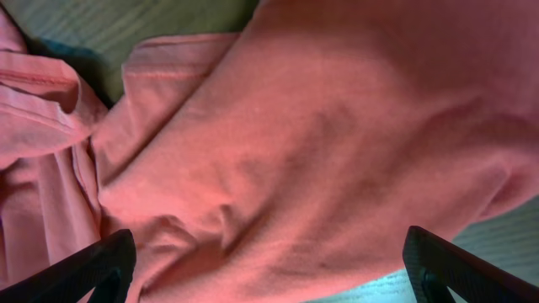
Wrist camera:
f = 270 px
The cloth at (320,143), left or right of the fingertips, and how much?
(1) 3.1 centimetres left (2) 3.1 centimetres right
2

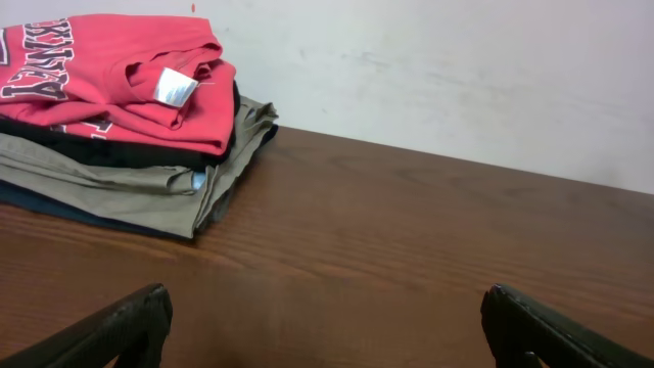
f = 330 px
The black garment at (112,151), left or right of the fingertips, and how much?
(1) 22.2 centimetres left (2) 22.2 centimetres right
1

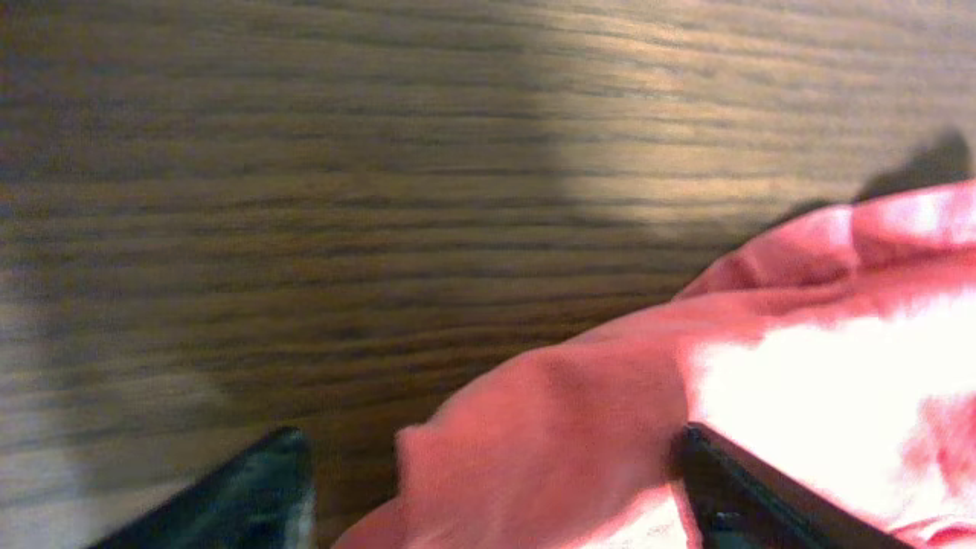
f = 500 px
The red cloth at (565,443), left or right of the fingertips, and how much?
1.4 centimetres right

